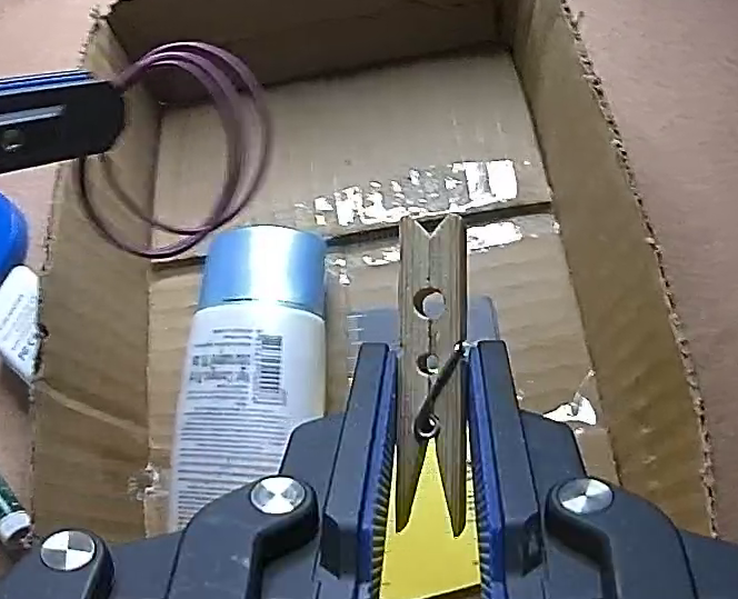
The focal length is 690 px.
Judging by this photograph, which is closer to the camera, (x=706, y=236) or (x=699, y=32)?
(x=706, y=236)

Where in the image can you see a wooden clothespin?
(434,293)

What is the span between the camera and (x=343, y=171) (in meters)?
0.255

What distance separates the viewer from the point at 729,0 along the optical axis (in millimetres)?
260

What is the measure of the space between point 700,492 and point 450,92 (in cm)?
17.8

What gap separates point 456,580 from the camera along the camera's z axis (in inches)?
7.69

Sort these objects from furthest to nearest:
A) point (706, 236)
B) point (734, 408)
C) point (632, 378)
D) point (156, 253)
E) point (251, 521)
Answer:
point (156, 253)
point (706, 236)
point (734, 408)
point (632, 378)
point (251, 521)

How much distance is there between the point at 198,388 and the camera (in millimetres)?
204

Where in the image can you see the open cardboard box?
(621, 198)

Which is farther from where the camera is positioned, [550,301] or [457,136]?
[457,136]

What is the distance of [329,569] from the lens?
0.263 feet

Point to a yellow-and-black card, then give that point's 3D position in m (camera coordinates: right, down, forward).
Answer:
(422, 543), at (0.015, 0.075, 0.201)

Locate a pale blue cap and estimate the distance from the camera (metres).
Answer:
(265, 270), 0.217 metres

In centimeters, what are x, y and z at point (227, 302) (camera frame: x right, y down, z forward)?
(-4.5, 0.2, 21.4)

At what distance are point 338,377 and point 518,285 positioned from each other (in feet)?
0.222

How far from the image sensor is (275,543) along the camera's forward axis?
0.081m

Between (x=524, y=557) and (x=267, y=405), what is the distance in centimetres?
13.0

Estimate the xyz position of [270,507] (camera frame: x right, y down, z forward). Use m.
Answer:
(-0.013, 0.027, 0.085)

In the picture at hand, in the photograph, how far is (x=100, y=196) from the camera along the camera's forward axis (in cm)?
22.7

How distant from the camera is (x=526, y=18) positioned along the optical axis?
0.231 m

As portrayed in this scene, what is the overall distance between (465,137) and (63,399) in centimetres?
16.9
